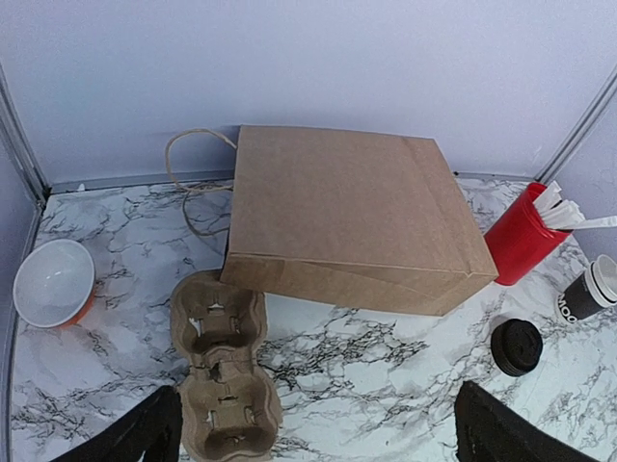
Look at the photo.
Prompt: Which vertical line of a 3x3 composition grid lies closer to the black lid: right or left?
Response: right

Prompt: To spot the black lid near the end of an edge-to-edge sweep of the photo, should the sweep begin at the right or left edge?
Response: left

